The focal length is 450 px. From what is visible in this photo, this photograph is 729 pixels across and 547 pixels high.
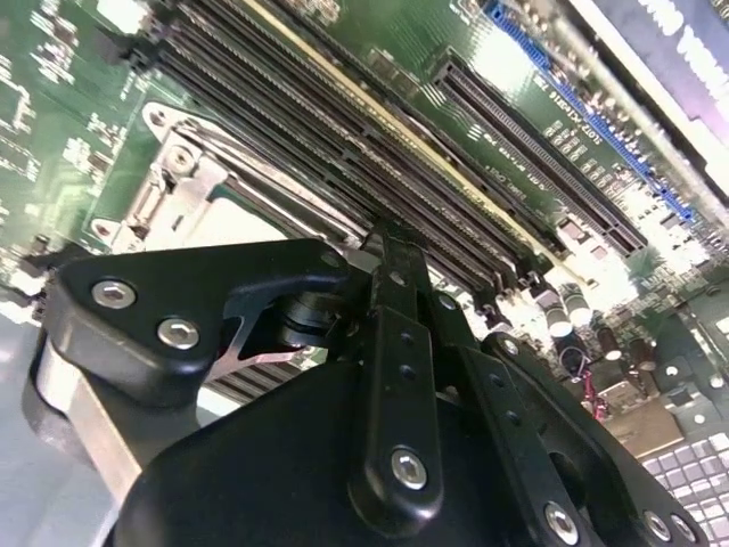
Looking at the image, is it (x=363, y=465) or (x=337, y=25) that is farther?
(x=337, y=25)

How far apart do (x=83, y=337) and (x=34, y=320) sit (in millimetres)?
167

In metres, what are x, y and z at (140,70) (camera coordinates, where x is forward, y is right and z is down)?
(0.121, -0.060, -0.055)

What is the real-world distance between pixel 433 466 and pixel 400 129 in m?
0.102

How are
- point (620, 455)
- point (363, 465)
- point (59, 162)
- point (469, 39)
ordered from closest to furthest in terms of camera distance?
point (363, 465) → point (620, 455) → point (469, 39) → point (59, 162)

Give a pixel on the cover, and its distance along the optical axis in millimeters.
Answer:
(183, 188), 152 millimeters

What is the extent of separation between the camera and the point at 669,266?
0.161 meters

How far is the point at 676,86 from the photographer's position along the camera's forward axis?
2.42 inches

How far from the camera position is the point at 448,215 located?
0.511 ft

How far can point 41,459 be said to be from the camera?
0.170m

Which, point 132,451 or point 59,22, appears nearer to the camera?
point 132,451

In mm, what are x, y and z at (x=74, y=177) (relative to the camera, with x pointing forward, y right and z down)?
(160, -103, -34)

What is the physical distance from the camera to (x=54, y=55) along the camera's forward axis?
0.441 ft

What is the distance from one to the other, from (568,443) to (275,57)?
0.404 feet

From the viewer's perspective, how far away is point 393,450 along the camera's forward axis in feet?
0.211

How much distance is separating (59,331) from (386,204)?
108 mm

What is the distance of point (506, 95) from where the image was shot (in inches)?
5.13

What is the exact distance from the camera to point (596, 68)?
2.38 inches
